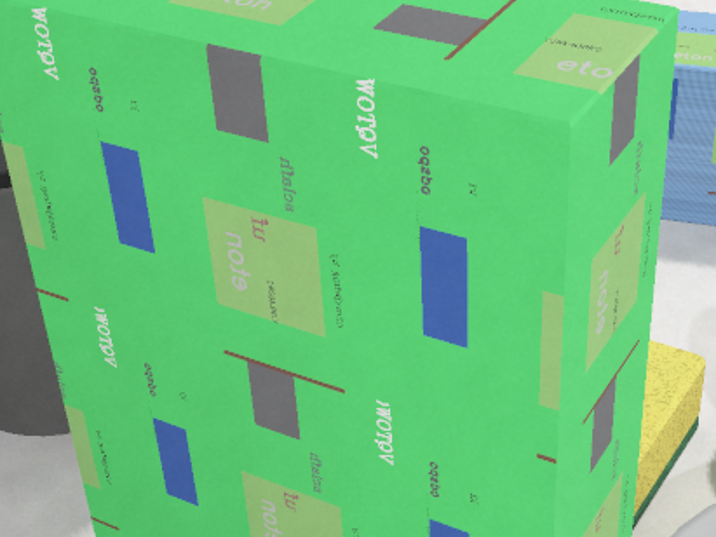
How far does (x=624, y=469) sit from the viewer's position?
362 mm

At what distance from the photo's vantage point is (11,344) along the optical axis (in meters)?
0.49

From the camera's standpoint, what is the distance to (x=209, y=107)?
1.000ft

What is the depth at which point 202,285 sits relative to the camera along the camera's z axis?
33.7 cm

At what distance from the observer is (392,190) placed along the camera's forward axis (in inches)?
11.42

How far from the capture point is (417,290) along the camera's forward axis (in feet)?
0.99

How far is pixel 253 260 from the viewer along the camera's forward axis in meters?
0.32
